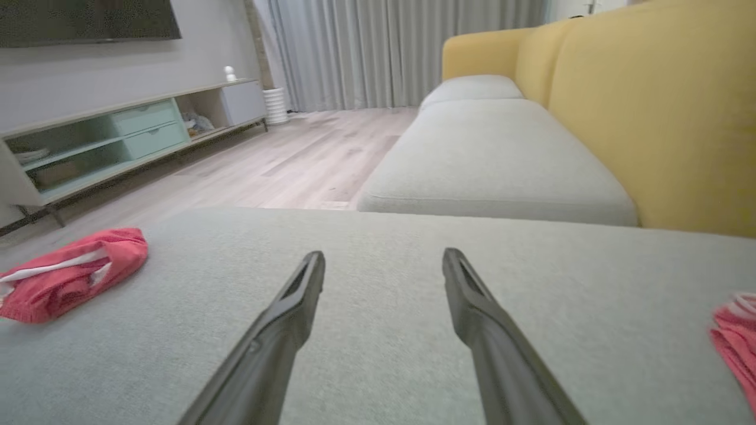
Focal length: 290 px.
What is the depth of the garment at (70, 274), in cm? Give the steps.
True span ≈ 7.3 cm
Opposite edges: (60, 248), (83, 303)
Span in the image = √((83 − 60)² + (303 − 248)²) = 60 px
Depth = focal length × true span ÷ span in the image = 290 × 7.3 ÷ 60 = 35.3 cm
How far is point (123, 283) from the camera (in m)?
0.376
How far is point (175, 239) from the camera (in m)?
0.469
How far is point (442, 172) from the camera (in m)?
0.644
